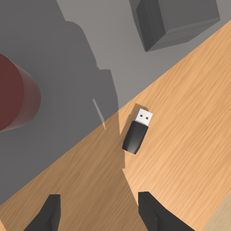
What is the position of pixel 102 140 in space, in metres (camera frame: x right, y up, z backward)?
(-0.013, -0.023, -0.151)

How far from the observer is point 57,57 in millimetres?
140

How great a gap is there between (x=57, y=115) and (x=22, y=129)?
33 millimetres

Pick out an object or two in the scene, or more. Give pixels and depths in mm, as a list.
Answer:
- USB stick [137,131]: 146 mm
- block [174,21]: 119 mm

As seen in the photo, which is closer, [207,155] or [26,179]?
[26,179]

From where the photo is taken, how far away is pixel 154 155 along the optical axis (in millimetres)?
160

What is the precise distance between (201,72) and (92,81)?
3.86 inches

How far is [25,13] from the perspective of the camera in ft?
0.440

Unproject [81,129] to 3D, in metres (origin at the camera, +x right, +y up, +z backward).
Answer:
(-0.031, -0.013, -0.146)

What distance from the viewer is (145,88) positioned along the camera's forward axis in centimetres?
15.7

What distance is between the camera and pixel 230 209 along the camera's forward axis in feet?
3.680

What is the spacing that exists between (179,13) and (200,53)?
59mm

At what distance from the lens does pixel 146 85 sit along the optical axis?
0.156 meters

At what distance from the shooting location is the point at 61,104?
142 mm

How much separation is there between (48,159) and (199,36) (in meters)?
0.172

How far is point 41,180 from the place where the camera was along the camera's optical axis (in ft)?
0.461
